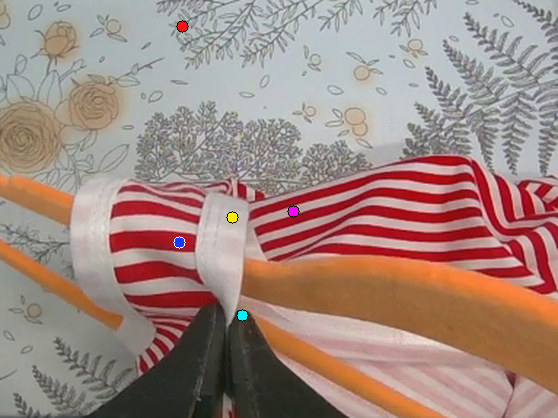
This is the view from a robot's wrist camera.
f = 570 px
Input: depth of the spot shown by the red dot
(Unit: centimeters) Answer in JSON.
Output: {"result_cm": 31.3}
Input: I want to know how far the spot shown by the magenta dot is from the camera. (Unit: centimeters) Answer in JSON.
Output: {"result_cm": 27.4}
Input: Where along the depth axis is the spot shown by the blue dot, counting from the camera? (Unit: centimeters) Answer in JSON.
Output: {"result_cm": 14.4}
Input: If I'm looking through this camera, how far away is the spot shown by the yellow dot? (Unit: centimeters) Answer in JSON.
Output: {"result_cm": 14.8}
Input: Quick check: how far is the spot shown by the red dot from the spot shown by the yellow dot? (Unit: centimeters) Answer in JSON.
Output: {"result_cm": 19.7}
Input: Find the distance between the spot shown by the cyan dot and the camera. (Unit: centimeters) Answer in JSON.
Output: {"result_cm": 13.3}
